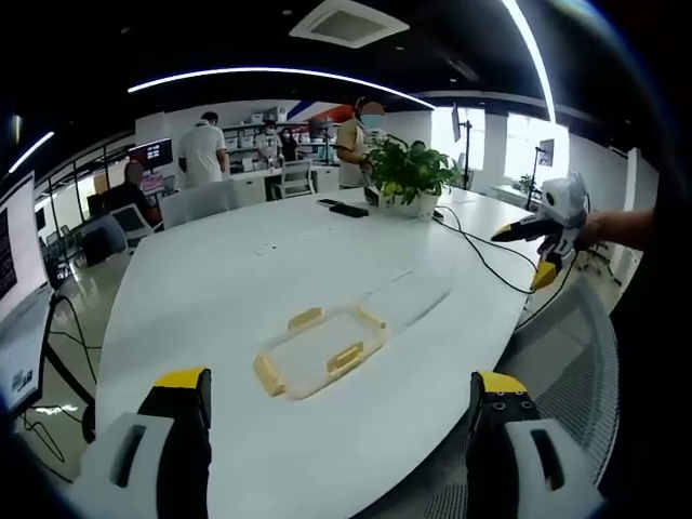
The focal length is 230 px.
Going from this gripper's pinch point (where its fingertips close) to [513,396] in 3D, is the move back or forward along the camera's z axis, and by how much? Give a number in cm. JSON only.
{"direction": "back", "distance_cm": 5.6}

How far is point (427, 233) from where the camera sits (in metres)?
0.739

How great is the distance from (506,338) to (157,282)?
2.572 feet

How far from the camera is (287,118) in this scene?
5.144 metres

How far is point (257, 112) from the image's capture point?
4.669 meters

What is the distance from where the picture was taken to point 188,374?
81mm

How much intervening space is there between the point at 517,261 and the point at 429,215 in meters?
0.387

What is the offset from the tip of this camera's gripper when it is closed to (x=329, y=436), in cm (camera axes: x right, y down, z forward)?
(-1.3, 13.3, 7.4)

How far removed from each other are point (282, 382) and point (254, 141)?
5.836 m

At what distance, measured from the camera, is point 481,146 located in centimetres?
421.9

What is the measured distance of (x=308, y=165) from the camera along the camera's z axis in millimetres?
3098

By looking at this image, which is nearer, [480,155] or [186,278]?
[186,278]

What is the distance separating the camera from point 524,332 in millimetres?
302

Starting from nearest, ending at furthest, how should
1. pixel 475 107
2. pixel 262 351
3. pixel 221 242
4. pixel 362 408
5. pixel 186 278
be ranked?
1. pixel 362 408
2. pixel 262 351
3. pixel 186 278
4. pixel 221 242
5. pixel 475 107

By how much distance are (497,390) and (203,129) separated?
2877 millimetres

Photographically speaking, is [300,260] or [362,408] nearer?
[362,408]

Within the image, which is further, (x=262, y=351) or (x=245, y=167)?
(x=245, y=167)

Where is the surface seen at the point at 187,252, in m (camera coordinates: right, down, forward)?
(-0.492, -0.047, 0.602)

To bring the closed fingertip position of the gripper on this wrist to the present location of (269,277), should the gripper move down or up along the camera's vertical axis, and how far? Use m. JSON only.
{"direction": "up", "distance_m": 0.029}

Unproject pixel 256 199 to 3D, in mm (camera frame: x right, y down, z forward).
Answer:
(-1180, -928, 2875)

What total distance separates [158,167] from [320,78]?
4235 mm

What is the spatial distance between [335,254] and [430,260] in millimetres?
248

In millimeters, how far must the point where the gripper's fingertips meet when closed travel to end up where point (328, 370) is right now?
157

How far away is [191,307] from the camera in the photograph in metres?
0.378

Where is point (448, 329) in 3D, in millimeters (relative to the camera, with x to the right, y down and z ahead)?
(175, 103, 343)

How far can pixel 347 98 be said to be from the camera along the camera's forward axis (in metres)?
5.117

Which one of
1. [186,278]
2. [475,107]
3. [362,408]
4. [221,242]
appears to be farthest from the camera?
[475,107]
